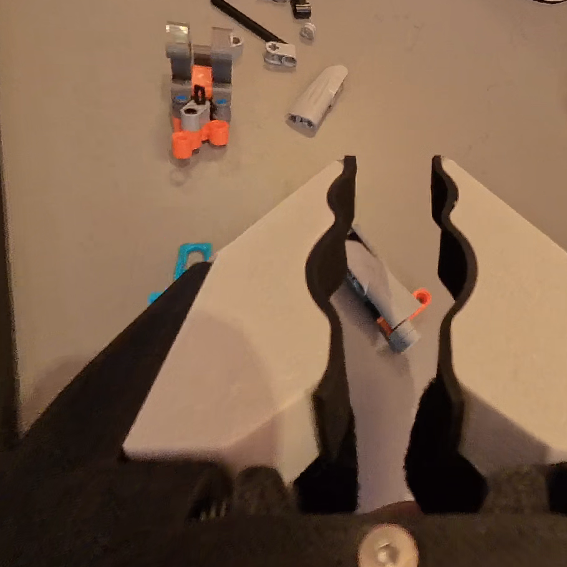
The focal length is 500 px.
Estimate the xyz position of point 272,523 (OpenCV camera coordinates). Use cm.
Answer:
(0.0, 2.4, 5.7)

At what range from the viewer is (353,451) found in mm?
184

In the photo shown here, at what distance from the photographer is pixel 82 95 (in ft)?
0.747

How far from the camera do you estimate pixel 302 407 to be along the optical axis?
0.072 m

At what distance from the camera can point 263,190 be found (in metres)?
0.219

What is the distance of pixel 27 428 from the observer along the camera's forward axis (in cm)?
18.4

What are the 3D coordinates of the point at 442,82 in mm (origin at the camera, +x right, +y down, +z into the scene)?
(86, -108, 247)

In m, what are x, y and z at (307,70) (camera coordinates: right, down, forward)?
(0.013, -0.107, 0.243)

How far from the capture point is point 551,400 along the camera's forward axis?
6.6cm

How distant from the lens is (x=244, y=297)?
9.0 cm

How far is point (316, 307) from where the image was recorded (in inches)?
3.36

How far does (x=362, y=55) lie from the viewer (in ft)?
0.817
